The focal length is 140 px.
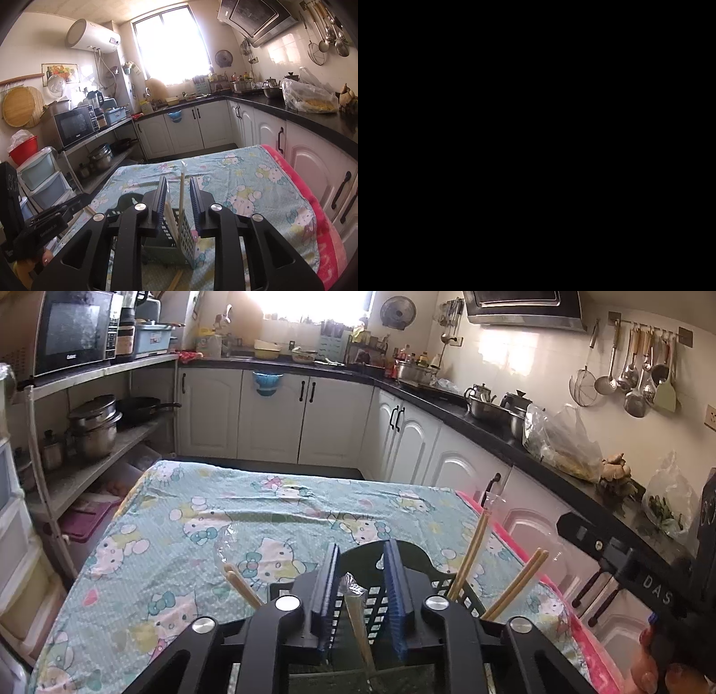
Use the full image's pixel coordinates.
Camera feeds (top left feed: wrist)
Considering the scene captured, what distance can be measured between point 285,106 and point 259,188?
36.9cm

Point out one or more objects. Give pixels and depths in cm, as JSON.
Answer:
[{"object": "caddy", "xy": [186, 237], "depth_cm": 19.0}]

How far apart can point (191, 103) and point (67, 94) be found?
150.6cm

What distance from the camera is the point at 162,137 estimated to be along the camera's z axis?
1846 mm

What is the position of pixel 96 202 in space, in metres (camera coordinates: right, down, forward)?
(-0.350, 0.238, 0.476)

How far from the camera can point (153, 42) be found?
1.912 m

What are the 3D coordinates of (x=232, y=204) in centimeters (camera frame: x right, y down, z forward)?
(14.4, 15.3, 32.4)

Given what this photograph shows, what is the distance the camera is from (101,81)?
1655 millimetres

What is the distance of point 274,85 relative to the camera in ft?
2.373

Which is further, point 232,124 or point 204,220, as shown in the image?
point 232,124

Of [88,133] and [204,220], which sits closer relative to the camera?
[204,220]

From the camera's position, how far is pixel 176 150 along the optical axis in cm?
190.3

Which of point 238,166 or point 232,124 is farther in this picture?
point 232,124

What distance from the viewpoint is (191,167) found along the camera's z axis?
56.7 centimetres

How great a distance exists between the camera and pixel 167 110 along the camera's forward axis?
66.64 inches

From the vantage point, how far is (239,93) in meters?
1.151

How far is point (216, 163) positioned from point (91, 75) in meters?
1.977

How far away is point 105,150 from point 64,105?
0.576 metres
